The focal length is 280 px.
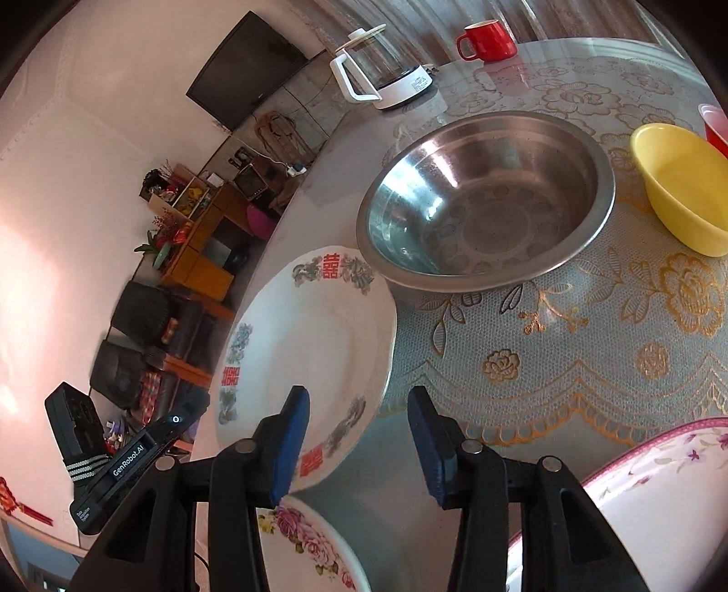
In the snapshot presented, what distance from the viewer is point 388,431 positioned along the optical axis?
0.162 metres

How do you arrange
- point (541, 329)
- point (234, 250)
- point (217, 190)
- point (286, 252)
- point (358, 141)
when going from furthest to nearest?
point (234, 250)
point (217, 190)
point (358, 141)
point (286, 252)
point (541, 329)

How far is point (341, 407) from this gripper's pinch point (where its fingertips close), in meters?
0.066

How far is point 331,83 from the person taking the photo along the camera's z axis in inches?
54.79

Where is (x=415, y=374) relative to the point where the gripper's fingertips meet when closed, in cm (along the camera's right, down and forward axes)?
(3.5, -0.1, 4.1)

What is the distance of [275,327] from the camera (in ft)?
0.858

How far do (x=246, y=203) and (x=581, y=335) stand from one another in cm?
303.9

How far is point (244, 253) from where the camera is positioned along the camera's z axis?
2.807m

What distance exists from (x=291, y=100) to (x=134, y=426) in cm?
293.2

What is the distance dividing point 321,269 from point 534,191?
182 millimetres

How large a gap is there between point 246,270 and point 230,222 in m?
0.546

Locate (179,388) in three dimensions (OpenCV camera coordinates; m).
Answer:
(-1.589, 0.629, 2.070)

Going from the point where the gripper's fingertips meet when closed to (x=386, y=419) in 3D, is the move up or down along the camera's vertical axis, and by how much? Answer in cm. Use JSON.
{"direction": "down", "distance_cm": 2.7}

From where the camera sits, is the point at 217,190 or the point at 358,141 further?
the point at 217,190

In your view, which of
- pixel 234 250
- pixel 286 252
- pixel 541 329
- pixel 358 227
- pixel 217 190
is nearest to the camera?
pixel 541 329

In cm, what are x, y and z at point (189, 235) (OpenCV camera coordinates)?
(-159.9, -78.3, 223.5)

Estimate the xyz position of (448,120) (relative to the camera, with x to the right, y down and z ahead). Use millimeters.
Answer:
(121, -263, 292)

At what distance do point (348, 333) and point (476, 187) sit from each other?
15.2 centimetres

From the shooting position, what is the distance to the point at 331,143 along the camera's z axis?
52.2cm

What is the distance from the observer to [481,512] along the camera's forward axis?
0.049m

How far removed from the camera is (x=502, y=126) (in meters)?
0.149

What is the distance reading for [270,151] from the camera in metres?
1.971

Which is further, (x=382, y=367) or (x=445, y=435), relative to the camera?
(x=382, y=367)

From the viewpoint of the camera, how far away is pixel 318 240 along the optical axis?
1.077ft

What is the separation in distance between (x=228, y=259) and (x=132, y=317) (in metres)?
1.244

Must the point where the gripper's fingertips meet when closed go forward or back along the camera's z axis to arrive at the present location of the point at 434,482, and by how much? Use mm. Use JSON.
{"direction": "back", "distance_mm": 58}

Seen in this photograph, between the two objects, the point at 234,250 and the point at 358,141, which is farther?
the point at 234,250
